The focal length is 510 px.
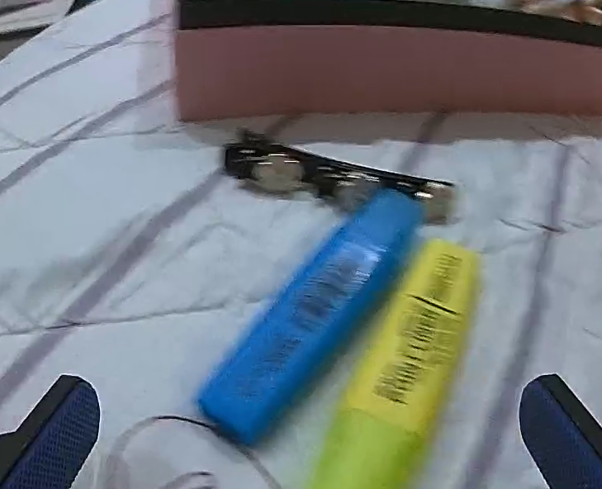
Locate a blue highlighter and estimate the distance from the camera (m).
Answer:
[310,317], 0.142 m

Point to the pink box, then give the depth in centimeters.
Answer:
(400, 73), 23.0 centimeters

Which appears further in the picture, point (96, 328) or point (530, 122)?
point (530, 122)

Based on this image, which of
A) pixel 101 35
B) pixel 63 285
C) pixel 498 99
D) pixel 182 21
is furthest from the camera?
pixel 101 35

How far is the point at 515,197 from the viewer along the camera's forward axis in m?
0.207

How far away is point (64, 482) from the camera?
8.9 cm

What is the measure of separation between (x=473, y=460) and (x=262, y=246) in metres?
0.097

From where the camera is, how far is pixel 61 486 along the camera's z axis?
0.284 ft

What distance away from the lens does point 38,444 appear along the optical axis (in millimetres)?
80

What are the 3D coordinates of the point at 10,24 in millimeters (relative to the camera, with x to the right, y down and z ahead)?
(-632, -472, 897)

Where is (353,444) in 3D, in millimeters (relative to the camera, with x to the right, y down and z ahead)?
(13, 48, 116)

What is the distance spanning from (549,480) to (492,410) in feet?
0.157

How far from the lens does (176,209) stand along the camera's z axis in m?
0.181

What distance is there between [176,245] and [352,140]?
9.5 cm

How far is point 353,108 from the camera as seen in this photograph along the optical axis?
24.0cm

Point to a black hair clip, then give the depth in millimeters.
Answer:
[334,177], 188 millimeters

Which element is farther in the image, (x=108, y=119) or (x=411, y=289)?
(x=108, y=119)

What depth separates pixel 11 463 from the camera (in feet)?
0.237

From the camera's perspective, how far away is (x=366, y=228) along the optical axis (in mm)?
165

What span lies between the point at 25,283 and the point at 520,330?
166 mm

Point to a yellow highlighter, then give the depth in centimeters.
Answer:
(396, 391), 12.7 centimeters
